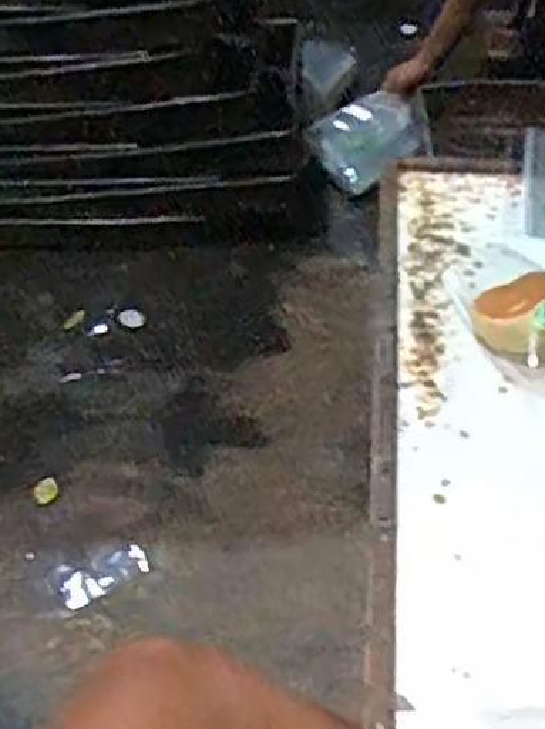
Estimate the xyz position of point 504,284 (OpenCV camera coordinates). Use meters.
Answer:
(0.234, -0.081, 0.932)

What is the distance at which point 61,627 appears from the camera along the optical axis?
1.036 meters

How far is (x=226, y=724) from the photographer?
57.4 centimetres

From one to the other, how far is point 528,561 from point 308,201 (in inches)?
36.55

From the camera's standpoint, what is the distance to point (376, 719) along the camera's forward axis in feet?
2.112

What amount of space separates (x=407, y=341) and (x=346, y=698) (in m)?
0.355

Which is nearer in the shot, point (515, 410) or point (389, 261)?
point (515, 410)

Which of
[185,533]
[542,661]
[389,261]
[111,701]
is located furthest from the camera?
[185,533]

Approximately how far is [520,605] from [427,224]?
444 millimetres

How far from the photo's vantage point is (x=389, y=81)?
160.0 centimetres

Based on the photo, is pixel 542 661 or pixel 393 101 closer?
pixel 542 661

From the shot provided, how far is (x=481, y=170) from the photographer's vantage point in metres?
1.074

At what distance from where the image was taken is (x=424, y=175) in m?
1.060

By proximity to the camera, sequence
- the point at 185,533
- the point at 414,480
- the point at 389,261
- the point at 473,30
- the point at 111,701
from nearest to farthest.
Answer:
the point at 111,701 → the point at 414,480 → the point at 389,261 → the point at 185,533 → the point at 473,30

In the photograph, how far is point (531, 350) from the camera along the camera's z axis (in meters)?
0.836

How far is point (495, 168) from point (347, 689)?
655mm

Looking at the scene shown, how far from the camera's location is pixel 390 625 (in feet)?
2.225

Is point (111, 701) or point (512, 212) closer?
point (111, 701)

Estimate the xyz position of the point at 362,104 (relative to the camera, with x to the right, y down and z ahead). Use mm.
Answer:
(154, -446, 1583)

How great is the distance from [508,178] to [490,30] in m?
0.505

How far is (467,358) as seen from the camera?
87.4 cm

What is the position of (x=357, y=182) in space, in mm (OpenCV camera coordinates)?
(142, -302, 1538)
